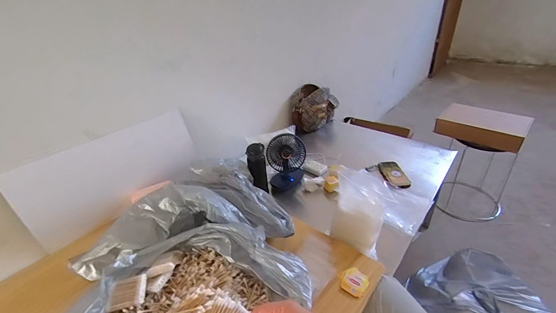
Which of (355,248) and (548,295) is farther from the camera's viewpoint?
(548,295)

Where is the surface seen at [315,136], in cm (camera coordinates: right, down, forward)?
(20.5, -11.0, 148.5)

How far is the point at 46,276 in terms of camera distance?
742mm

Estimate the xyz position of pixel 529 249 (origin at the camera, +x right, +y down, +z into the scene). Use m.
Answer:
(1.235, 0.459, 1.288)

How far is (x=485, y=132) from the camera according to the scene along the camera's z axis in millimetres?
1237

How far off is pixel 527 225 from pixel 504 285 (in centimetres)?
81.0

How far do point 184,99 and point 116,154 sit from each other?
295 mm

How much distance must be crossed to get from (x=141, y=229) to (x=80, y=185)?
33.0 cm

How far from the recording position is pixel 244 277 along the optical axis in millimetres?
565

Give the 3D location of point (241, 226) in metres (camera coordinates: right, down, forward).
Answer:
(-0.081, 0.155, 0.605)

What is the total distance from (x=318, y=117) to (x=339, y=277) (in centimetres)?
94.5

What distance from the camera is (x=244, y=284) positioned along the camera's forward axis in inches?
21.65

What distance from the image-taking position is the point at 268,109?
4.998ft

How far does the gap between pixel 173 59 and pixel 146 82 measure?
0.119 m

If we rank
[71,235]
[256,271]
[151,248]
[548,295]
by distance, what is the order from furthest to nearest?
1. [548,295]
2. [71,235]
3. [151,248]
4. [256,271]

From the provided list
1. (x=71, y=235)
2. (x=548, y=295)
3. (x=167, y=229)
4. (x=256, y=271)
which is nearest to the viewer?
(x=256, y=271)

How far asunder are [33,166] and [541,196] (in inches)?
93.41

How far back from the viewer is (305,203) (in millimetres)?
1131

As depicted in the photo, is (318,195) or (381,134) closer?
(318,195)

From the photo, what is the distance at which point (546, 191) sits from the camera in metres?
1.592

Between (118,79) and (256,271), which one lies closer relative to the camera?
(256,271)

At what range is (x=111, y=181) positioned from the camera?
3.084 ft

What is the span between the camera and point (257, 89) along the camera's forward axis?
58.05 inches
